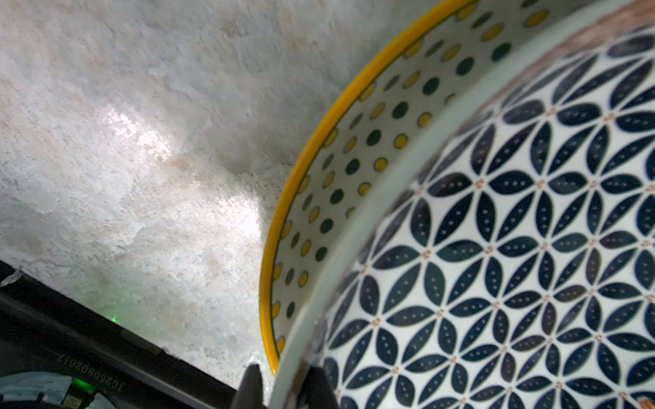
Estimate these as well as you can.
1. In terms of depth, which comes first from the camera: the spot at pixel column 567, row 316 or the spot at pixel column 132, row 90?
spot at pixel column 132, row 90
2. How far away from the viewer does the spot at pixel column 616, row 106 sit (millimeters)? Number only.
124
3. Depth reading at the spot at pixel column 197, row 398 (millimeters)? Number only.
176
